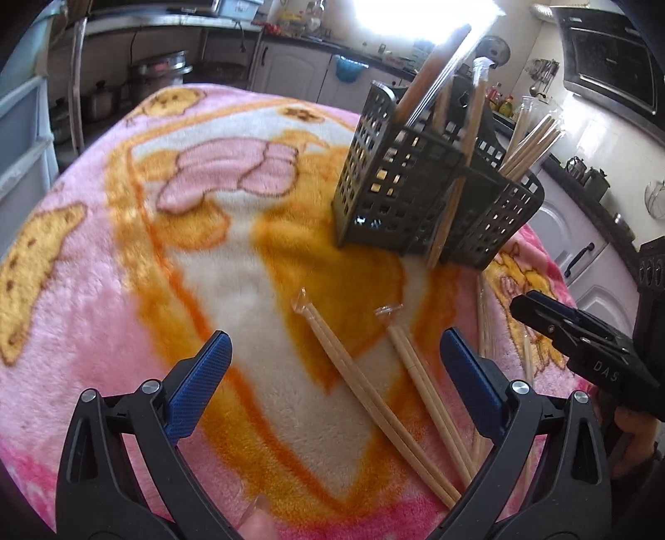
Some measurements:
Prompt: Compute the depth difference, the spot at pixel x=477, y=68 minus the spot at pixel x=405, y=411. No need to be exact.
Response: That's about 1 inch.

Prompt: Which of the spot at pixel x=167, y=196 and the spot at pixel x=334, y=79 is at the front, depth-wise?
Response: That's the spot at pixel x=167, y=196.

Prompt: Is the separation between the spot at pixel x=262, y=290 and the camera under 10 inches?
Response: Yes

Prompt: Taking depth into account, what's the distance between the spot at pixel x=334, y=79 and the spot at pixel x=433, y=158? No need to be exact.
Response: It's about 55 inches.

Prompt: At what distance from the camera does the spot at pixel x=433, y=158 appear? No need to be exact.
Response: I'd say 6 inches.

